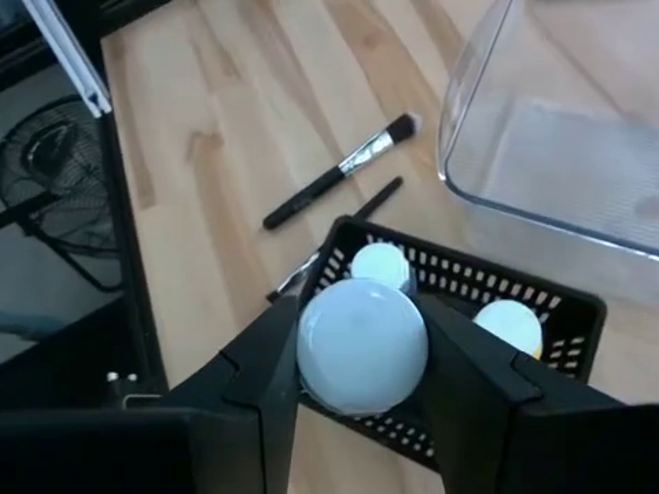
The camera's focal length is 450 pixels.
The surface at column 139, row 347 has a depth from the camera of 34.0 cm.
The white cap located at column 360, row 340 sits 9.0 cm from the camera.
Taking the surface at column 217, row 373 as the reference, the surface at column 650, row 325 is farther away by 19.8 cm.
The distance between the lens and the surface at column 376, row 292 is 9.3 cm.
